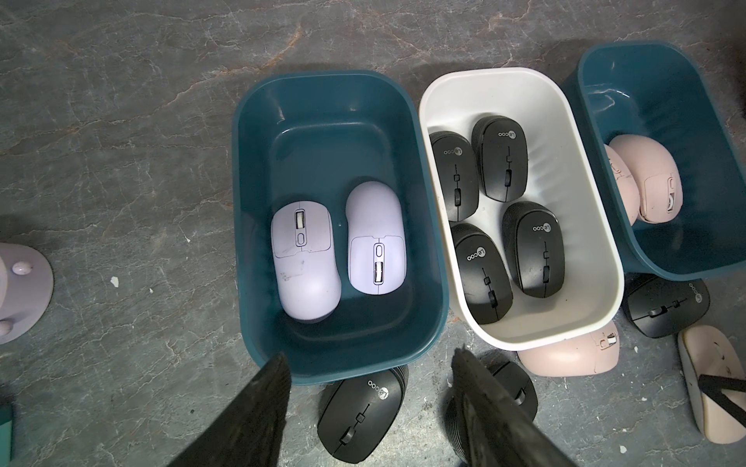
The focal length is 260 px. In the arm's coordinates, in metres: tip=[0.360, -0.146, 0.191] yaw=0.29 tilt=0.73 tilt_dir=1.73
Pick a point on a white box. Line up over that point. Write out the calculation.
White box: pixel (514, 93)
Spot straight below the gripper: (353, 323)
Offset right in the image ≈ 0.175 m
Offset up in the image ≈ 0.230 m
Image right, in the arm's axes = (cos(yaw), sin(yaw)) = (cos(0.29), sin(0.29)) = (0.958, 0.286)
Image up, in the arm's axes = (-sin(yaw), cos(yaw)) = (-0.286, 0.958)
Move = offset right · image right + offset up · image up = 0.175 · (0.958, 0.286) + 0.230 · (-0.286, 0.958) = (0.102, 0.270) m
Target = tip + move = (0.360, -0.146) + (0.102, 0.270) = (0.462, 0.124) m
Length of the move = √(0.102² + 0.270²) = 0.289 m
Lined up to begin with (within 0.02 m)? 0.289 ≥ 0.02, so no
